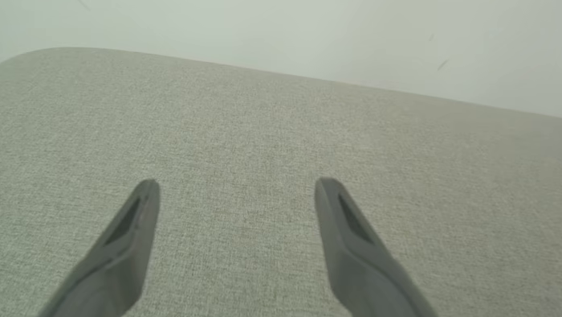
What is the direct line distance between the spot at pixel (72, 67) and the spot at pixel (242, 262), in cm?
32.1 cm
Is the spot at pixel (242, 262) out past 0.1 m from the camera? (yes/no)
yes
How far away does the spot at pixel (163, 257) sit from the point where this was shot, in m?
0.209 m
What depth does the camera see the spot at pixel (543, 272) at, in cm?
24.8 cm
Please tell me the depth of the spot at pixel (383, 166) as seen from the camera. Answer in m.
0.312 m
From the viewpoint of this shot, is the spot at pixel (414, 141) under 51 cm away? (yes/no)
yes
